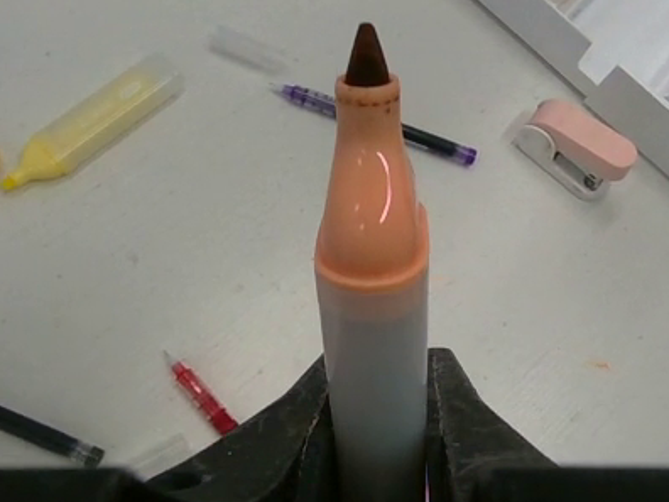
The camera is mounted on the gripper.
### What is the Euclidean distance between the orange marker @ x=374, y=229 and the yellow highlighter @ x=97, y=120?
~30.6 centimetres

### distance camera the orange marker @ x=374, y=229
~7.9 centimetres

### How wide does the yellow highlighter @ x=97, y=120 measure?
~2.5 centimetres

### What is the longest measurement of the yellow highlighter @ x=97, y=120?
~10.3 centimetres

